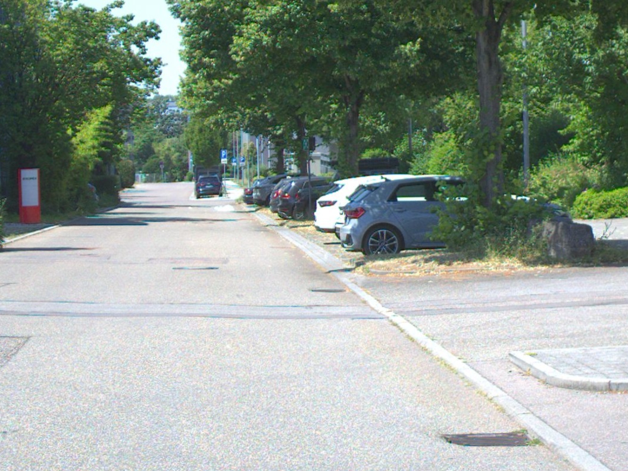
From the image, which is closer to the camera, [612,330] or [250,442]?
[250,442]

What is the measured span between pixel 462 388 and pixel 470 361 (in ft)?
6.16

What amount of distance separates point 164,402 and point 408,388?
6.69 ft

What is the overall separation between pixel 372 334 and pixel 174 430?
7965 mm

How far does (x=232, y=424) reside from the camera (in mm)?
12944

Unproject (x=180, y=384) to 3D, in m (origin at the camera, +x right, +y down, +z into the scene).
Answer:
(-1.01, 1.11, 15.36)

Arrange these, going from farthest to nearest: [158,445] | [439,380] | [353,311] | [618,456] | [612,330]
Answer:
[353,311] → [612,330] → [439,380] → [158,445] → [618,456]

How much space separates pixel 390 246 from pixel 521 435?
2216cm

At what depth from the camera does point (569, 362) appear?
15.6 metres

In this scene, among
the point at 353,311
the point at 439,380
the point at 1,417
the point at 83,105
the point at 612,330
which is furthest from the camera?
the point at 83,105

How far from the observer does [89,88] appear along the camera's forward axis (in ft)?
236

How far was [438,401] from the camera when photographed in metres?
14.3

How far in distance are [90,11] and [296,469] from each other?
60980 millimetres

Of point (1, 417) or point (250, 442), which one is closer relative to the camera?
point (250, 442)

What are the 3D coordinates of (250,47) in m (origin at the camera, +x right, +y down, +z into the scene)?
(-1.83, -5.44, 59.25)

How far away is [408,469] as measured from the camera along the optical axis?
36.1 feet

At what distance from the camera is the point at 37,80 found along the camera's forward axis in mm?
70987

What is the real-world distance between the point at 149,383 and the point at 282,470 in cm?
458

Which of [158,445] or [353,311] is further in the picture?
[353,311]

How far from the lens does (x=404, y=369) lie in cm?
1667

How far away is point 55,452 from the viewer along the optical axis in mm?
11581

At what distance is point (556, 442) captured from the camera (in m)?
11.9

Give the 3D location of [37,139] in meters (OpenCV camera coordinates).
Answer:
(-9.58, -3.32, 70.61)
